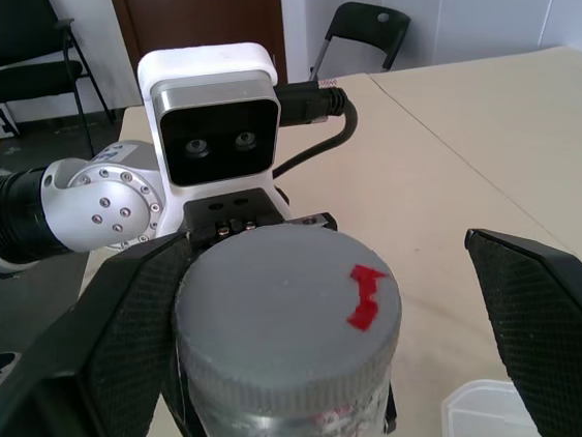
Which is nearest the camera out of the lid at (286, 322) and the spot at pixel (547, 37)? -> lid at (286, 322)
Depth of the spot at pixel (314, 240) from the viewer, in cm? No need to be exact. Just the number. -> 10
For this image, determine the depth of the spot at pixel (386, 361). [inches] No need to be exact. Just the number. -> 3
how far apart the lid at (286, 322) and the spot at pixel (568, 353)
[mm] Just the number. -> 48
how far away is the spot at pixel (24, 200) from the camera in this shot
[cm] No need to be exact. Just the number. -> 24
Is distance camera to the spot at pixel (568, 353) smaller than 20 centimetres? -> Yes.
